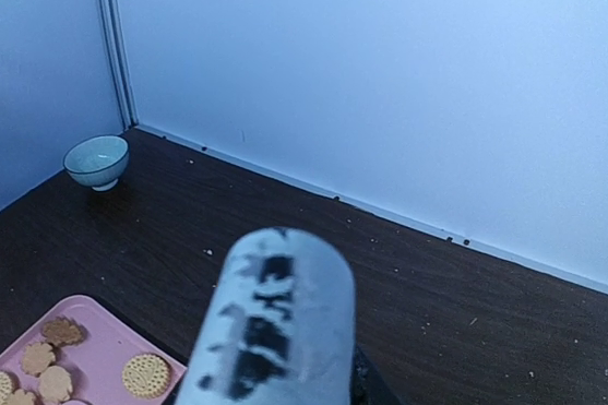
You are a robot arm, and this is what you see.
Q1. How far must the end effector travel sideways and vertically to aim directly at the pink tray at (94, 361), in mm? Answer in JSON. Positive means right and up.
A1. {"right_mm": -191, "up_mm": -230}

